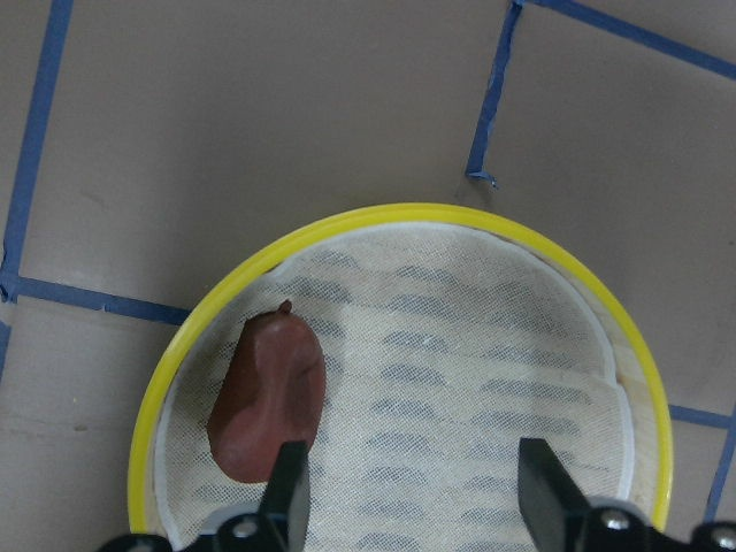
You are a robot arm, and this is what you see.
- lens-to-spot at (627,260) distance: 35.7 cm
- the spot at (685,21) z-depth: 34.9 cm
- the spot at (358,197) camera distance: 31.8 cm
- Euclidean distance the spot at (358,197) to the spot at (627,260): 18.7 cm
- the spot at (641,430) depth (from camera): 26.2 cm
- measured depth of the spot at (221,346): 26.3 cm
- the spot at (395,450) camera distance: 29.3 cm
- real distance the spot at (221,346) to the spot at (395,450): 11.0 cm
